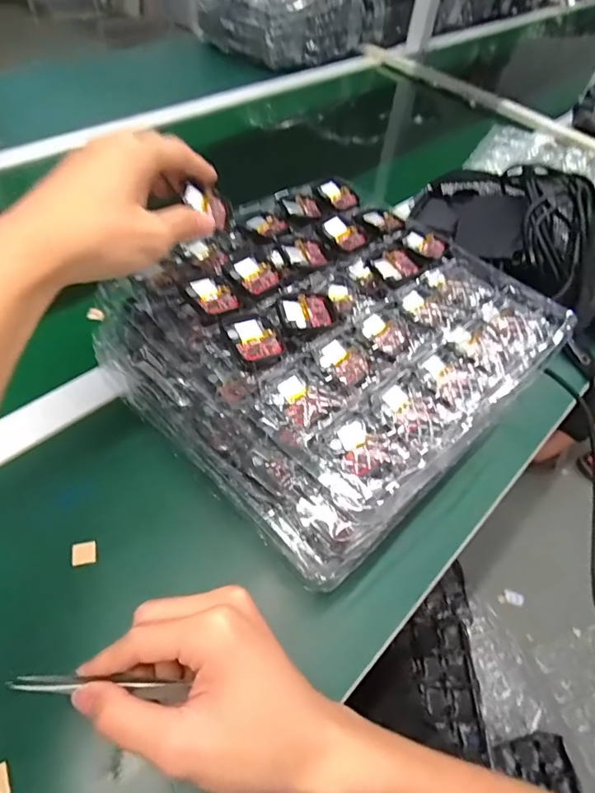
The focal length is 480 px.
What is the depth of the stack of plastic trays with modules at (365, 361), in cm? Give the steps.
Endpoints: (564, 306), (298, 572)
True size ~ 32.0 cm
Size in pixels = sqrt((564 - 298)**2 + (572 - 306)**2) = 376 px
Distance = focal length * true size / size in pixels = 480 * 32.0 / 376 = 40.9 cm
